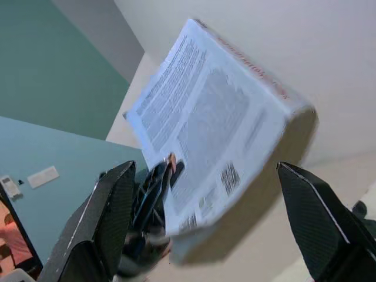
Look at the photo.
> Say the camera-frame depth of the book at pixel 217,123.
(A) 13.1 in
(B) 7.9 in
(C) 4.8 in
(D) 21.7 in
B
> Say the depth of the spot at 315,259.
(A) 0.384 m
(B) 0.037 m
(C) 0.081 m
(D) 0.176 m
C
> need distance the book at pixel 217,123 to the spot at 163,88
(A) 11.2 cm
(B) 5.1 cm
A
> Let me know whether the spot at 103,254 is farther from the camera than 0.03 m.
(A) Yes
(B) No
A
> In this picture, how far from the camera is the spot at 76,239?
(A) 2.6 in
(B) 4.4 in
A
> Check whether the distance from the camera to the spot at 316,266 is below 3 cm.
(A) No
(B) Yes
A
